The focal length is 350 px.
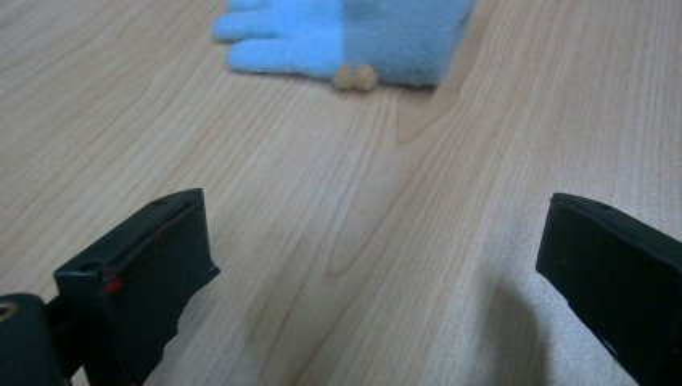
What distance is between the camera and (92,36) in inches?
8.06

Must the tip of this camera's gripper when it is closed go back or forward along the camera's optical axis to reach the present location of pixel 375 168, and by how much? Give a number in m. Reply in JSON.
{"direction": "forward", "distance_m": 0.020}

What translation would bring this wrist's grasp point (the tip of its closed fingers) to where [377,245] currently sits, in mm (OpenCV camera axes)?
(3, 10, 4)

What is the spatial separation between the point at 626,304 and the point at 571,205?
0.88 inches

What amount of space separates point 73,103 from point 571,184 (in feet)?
0.739

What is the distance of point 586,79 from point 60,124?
240mm

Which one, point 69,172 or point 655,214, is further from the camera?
point 69,172

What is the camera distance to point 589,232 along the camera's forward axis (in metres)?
0.073

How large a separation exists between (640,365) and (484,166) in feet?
0.255

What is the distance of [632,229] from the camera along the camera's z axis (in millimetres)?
67

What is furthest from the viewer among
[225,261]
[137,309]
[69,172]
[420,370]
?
[69,172]

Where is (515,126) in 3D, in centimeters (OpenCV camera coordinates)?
(6.9, -2.7, 13.8)

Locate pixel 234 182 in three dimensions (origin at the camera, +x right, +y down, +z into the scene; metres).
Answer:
(-0.042, -0.004, 0.137)

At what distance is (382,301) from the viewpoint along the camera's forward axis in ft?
0.353

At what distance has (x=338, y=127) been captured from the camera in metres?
0.146

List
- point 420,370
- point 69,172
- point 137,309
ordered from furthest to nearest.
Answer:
point 69,172
point 420,370
point 137,309

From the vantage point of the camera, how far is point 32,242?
0.132m

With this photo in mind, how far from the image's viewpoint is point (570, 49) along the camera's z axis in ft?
0.517

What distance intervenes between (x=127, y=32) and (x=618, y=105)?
251 millimetres

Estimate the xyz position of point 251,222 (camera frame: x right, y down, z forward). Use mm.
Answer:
(-32, 11, 127)

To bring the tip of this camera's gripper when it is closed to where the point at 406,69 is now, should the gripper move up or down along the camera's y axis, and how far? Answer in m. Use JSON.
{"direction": "up", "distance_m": 0.059}

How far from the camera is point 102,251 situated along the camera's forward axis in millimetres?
60

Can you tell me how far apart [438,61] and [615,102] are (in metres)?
0.073

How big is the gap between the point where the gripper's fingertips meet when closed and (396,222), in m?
0.013

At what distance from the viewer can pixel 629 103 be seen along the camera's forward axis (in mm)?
138

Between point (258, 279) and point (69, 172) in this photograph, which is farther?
point (69, 172)

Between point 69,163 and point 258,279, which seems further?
point 69,163
